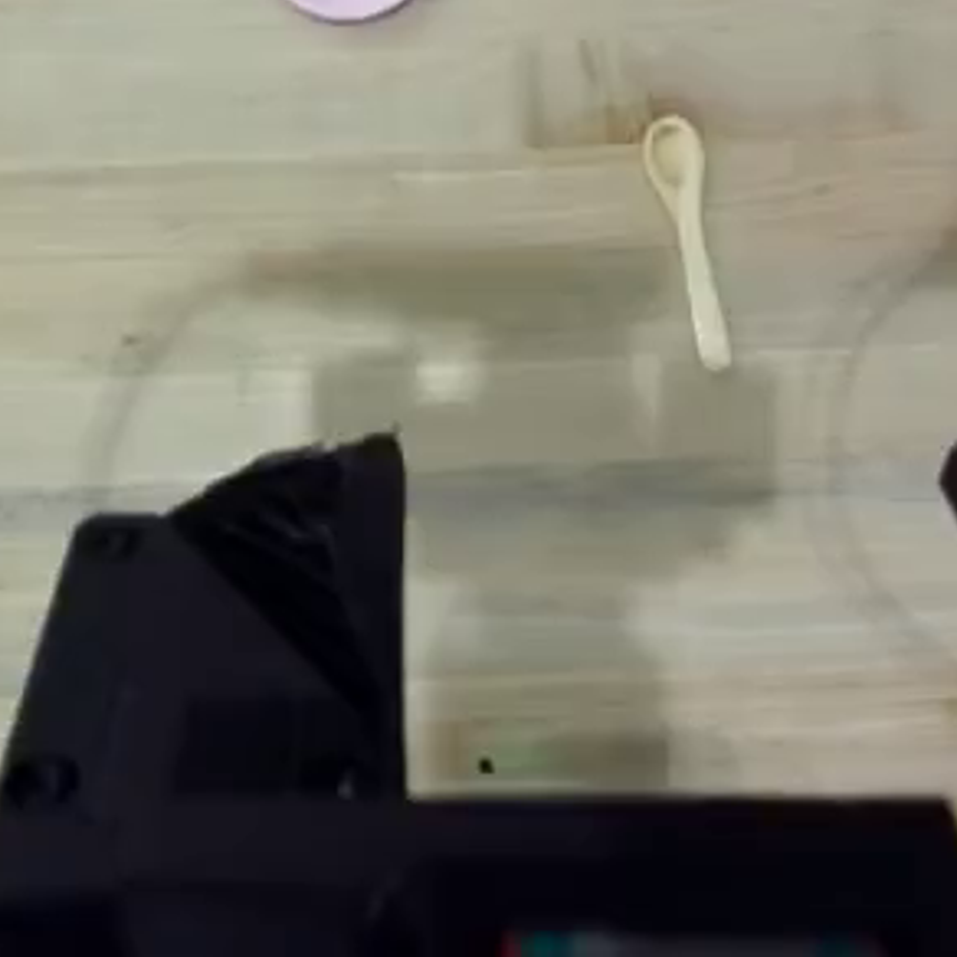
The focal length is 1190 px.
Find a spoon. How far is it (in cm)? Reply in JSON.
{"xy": [673, 152], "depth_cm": 51.4}
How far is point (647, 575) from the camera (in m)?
0.521
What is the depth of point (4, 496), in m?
0.522
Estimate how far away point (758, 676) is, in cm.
52.3
